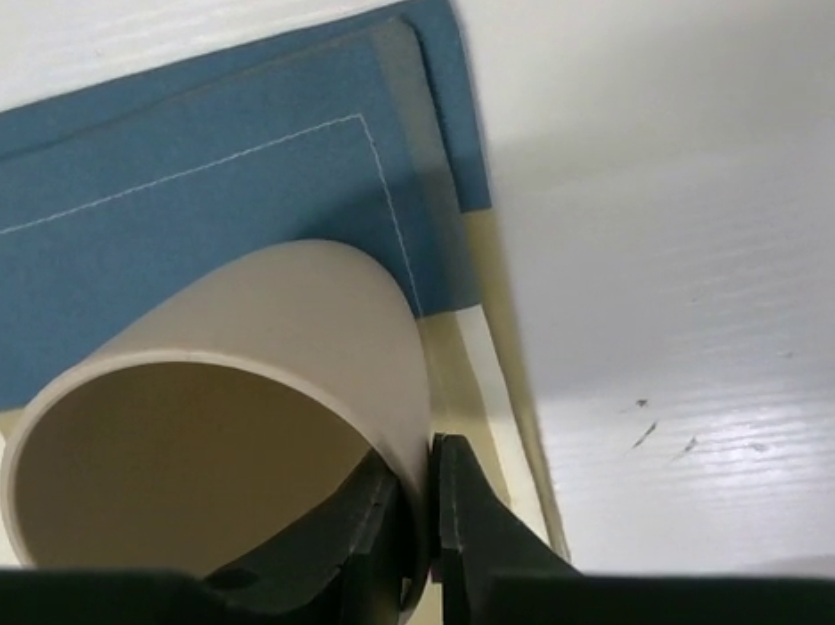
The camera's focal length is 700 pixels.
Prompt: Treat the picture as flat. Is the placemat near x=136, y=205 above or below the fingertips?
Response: above

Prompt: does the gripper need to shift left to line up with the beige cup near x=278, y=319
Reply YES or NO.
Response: YES

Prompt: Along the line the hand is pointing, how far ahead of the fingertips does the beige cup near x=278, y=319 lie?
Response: 0.4 in

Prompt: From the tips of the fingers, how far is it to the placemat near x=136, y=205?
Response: 5.2 in

